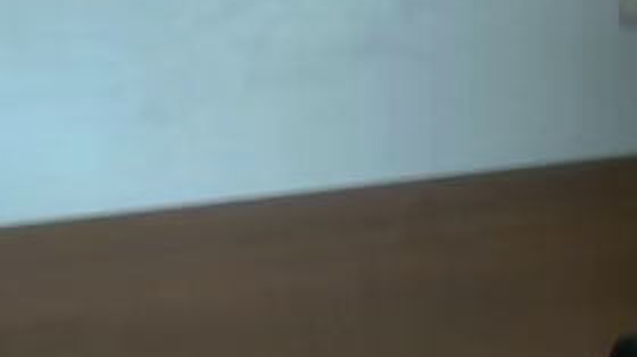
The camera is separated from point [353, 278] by 0.585 m.
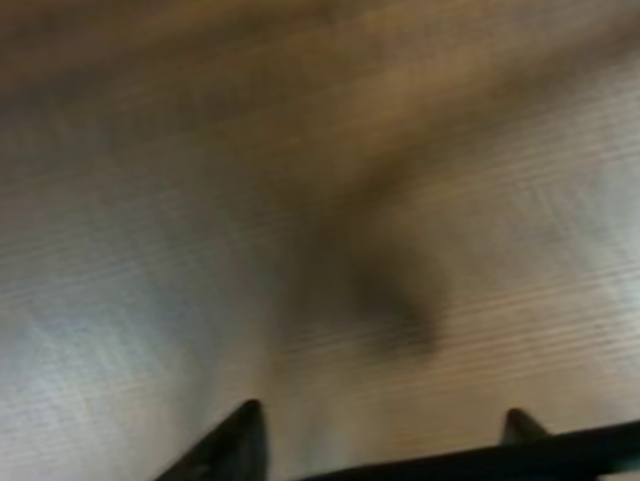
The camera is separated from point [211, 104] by 0.097 m.
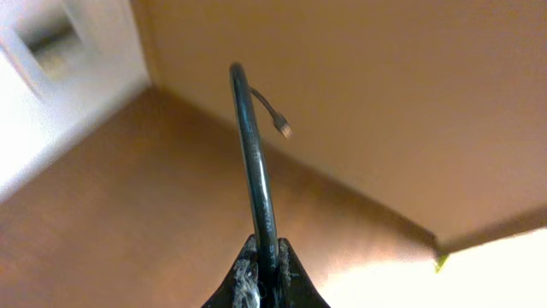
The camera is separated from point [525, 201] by 0.458 m.
